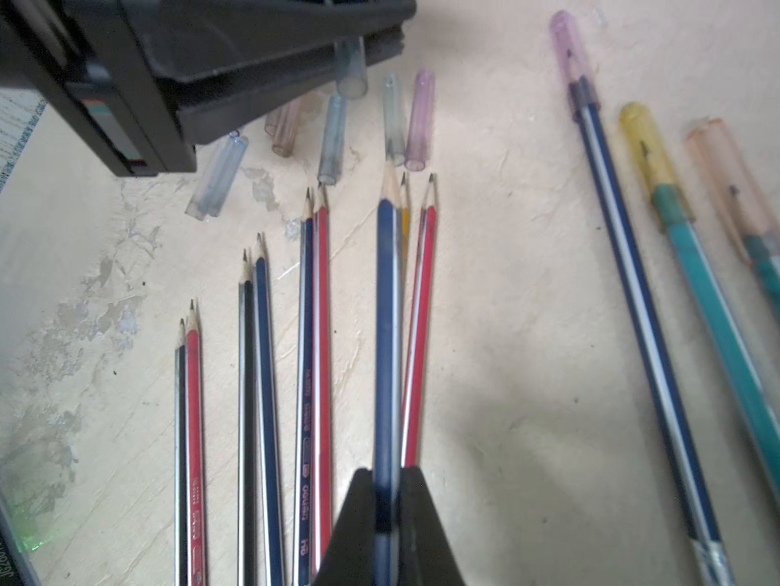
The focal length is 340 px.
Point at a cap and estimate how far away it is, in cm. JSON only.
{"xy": [746, 215], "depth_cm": 11.0}
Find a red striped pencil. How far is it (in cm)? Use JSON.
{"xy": [427, 219], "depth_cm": 14.8}
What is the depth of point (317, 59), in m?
0.109
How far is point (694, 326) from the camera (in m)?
0.111
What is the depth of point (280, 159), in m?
0.199
